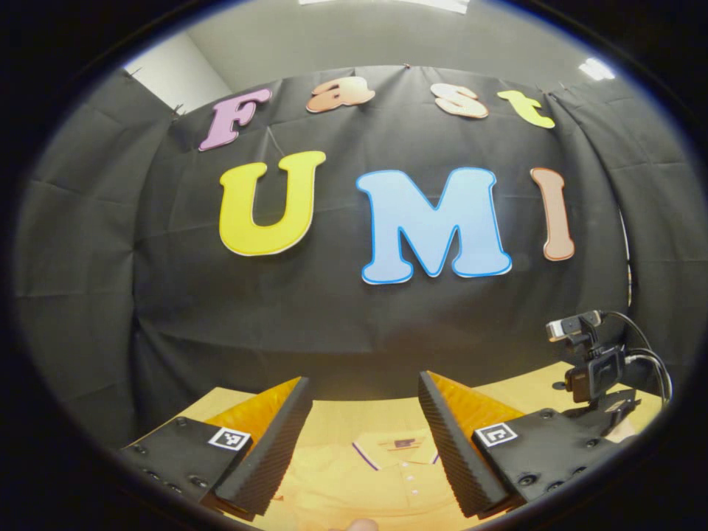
Relative to the camera, the collar seen at x=400, y=446 sits at a depth of 33 cm.
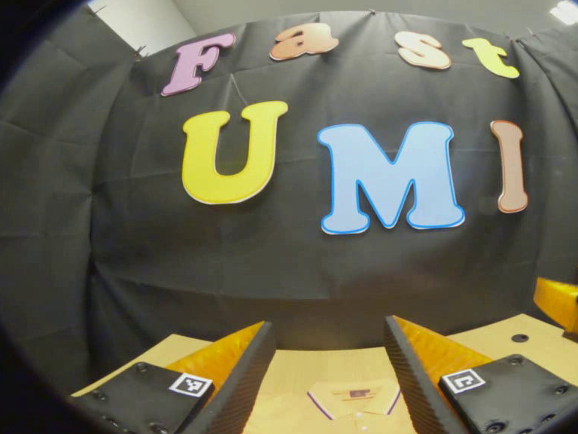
Relative to the camera, the spot at x=136, y=189 sits at a depth of 73 cm.
